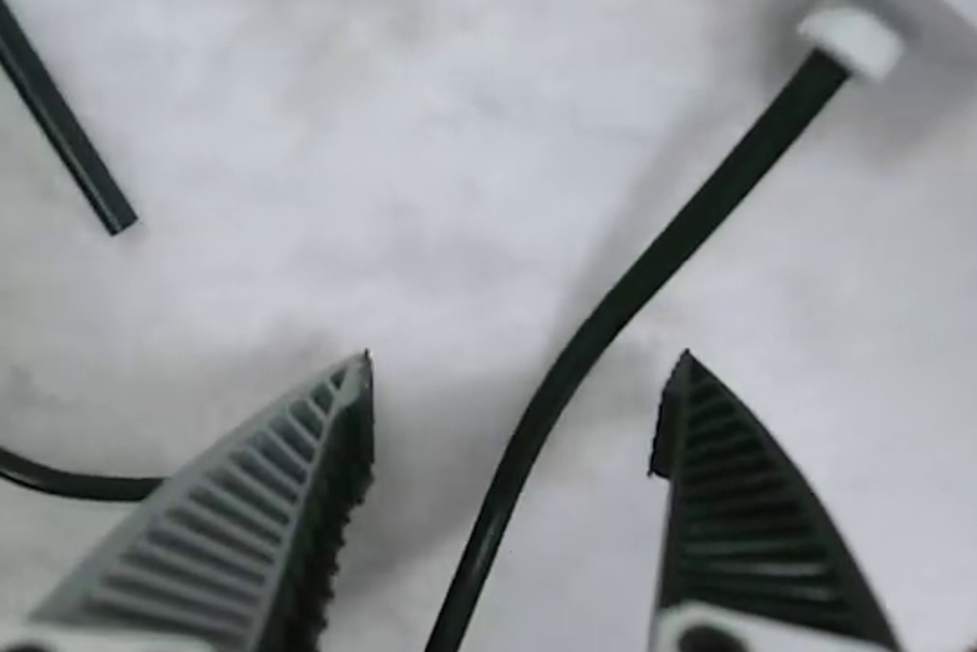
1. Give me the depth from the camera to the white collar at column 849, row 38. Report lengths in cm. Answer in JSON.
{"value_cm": 10.0}
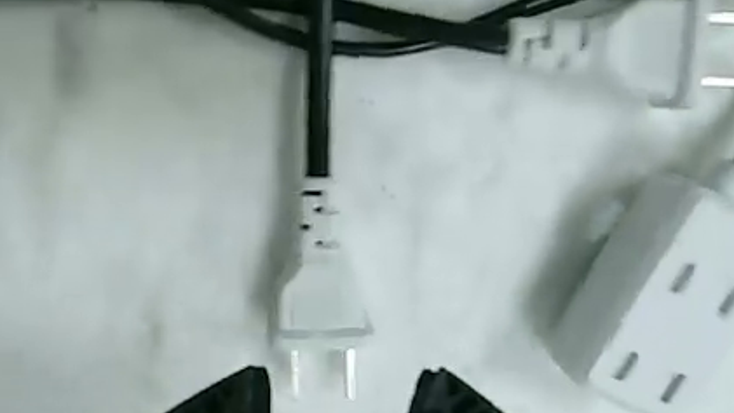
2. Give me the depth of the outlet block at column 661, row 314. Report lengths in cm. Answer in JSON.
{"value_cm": 16.3}
